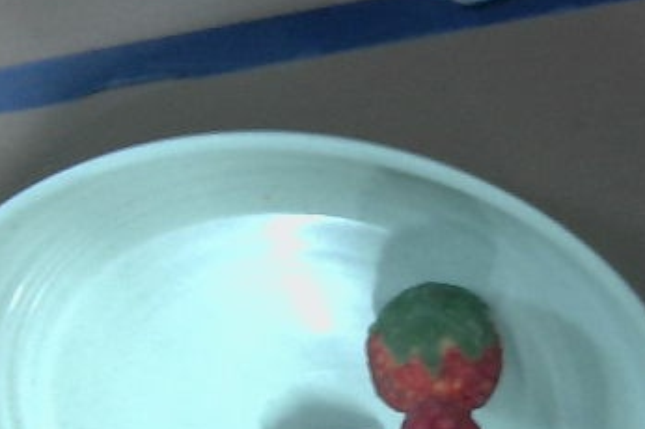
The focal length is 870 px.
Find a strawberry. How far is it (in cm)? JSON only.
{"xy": [431, 340], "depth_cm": 18.7}
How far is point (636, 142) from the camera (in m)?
0.192
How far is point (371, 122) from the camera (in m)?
0.190
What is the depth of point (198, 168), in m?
0.178
